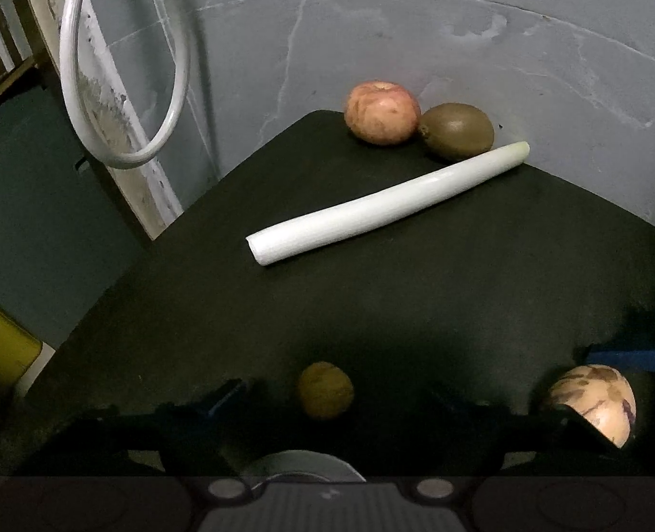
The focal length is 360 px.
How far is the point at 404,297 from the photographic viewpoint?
20.5 centimetres

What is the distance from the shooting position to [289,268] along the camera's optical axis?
22.7cm

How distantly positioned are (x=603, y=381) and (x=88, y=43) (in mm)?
590

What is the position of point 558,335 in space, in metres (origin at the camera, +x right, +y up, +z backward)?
(0.137, -0.038, -0.175)

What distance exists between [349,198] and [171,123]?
285 mm

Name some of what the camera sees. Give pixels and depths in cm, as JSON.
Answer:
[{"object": "small brown round fruit", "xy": [326, 396], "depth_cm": 15.1}, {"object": "kiwi", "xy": [457, 131], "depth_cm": 25.4}, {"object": "white leek stalk", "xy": [390, 201], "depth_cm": 22.7}, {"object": "apple", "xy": [382, 112], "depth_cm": 27.5}, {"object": "striped melon", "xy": [591, 403], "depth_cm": 10.9}]

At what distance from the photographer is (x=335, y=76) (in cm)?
33.6

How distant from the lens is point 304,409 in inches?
6.09

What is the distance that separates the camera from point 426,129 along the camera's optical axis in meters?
0.268

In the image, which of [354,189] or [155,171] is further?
[155,171]

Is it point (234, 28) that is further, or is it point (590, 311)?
point (234, 28)

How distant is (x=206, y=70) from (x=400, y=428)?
1.599 feet

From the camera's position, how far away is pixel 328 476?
0.439 feet

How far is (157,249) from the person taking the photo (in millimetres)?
254

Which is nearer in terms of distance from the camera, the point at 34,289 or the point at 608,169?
the point at 608,169

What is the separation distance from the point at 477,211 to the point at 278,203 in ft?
0.494

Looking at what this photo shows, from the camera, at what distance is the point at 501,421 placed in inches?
3.56

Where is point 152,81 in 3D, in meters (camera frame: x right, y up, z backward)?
(-0.251, 0.273, -0.418)
